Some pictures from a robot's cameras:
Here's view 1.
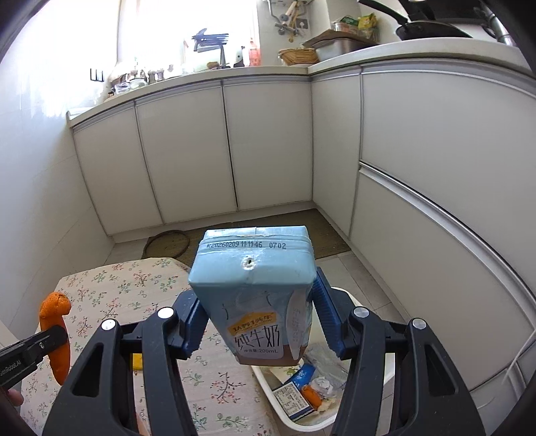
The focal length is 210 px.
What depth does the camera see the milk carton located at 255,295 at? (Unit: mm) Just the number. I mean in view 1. 82
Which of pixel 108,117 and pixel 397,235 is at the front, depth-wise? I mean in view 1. pixel 397,235
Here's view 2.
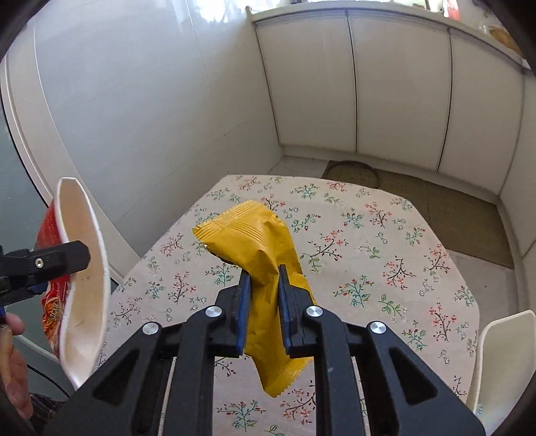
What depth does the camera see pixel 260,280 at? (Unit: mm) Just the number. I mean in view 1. 79
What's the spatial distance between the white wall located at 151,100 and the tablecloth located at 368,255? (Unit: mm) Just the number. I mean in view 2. 604
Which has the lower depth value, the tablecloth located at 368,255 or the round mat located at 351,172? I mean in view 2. tablecloth
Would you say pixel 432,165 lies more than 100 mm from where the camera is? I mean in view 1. Yep.
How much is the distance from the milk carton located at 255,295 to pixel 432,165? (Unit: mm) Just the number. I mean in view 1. 478
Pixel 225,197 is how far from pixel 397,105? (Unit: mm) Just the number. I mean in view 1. 843
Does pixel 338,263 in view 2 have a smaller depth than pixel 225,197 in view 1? Yep.
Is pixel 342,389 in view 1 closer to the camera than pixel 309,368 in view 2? Nope.
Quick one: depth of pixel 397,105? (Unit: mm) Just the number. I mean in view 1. 382
